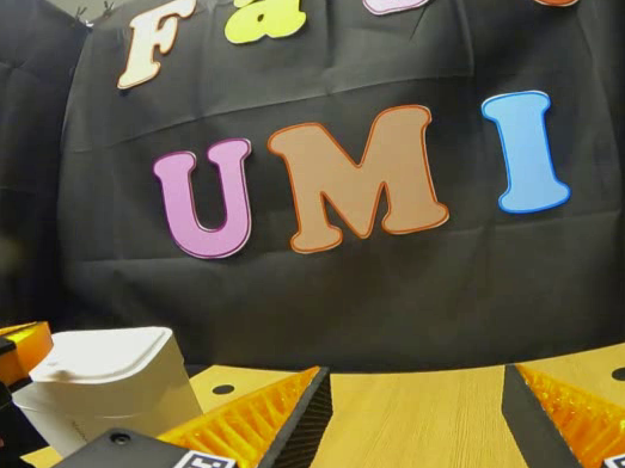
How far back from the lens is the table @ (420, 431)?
54.3 centimetres
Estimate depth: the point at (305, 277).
86.5 centimetres
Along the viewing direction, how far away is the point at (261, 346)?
91.8 centimetres
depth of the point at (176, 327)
97.1 centimetres
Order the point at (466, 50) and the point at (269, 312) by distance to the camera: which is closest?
The point at (466, 50)
